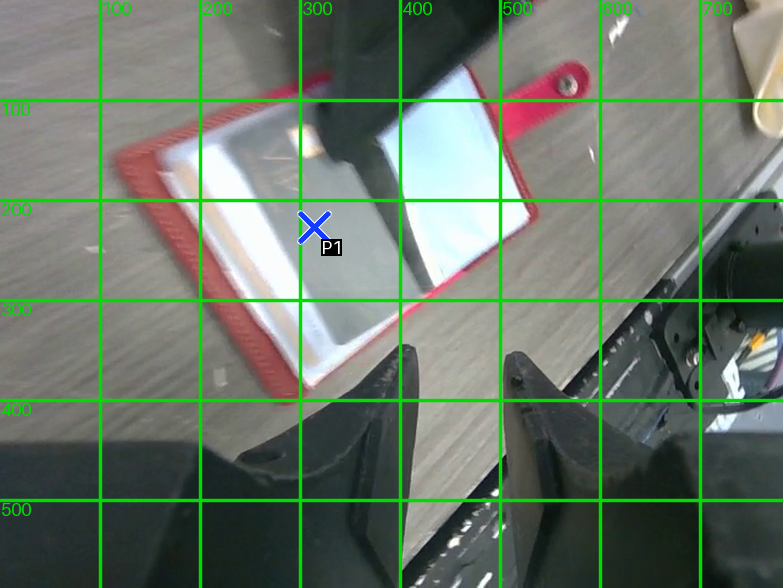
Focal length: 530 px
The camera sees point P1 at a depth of 8 inches.
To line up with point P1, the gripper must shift left.
